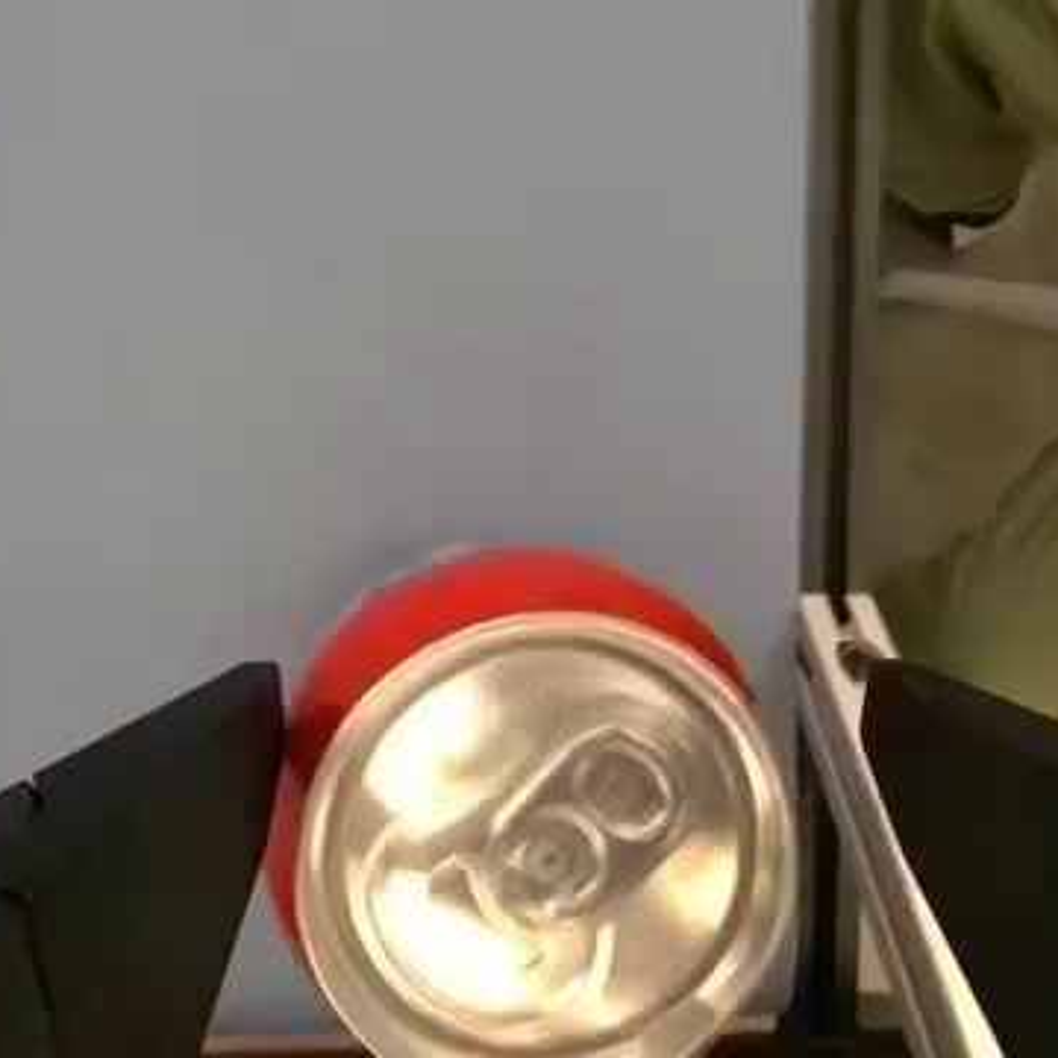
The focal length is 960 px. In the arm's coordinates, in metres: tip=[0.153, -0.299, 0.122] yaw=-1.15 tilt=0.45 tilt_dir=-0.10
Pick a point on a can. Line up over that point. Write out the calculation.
Can: pixel (533, 824)
Going straight down, the gripper lands at: (576, 706)
Offset right in the image ≈ -0.006 m
Offset up in the image ≈ -0.011 m
Image right, in the arm's axes = (cos(yaw), sin(yaw)) = (cos(-1.15), sin(-1.15)) = (0.408, -0.913)
Image up, in the arm's axes = (-sin(yaw), cos(yaw)) = (0.913, 0.408)
Move = offset right × image right + offset up × image up = -0.006 × (0.408, -0.913) + (-0.011) × (0.913, 0.408) = (-0.012, 0.001) m
Goal = tip + move = (0.153, -0.299) + (-0.012, 0.001) = (0.141, -0.298) m
Length of the move = √((-0.012)² + 0.001²) = 0.012 m
Lined up before the move (within 0.02 m)? 0.012 < 0.02, so yes
